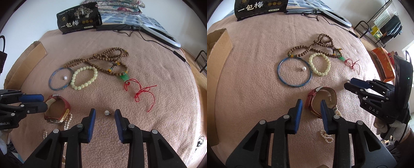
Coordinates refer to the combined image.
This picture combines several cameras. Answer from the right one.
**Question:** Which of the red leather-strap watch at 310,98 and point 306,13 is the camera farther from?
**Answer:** Point 306,13.

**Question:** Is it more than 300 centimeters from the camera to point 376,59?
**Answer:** Nope.

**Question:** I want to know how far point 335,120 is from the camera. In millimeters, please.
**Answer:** About 69 millimeters.

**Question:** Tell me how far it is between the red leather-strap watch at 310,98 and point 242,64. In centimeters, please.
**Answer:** About 15.6 centimeters.

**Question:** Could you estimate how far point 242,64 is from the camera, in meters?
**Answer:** About 0.120 meters.

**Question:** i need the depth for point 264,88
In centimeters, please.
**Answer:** About 12.4 centimeters.

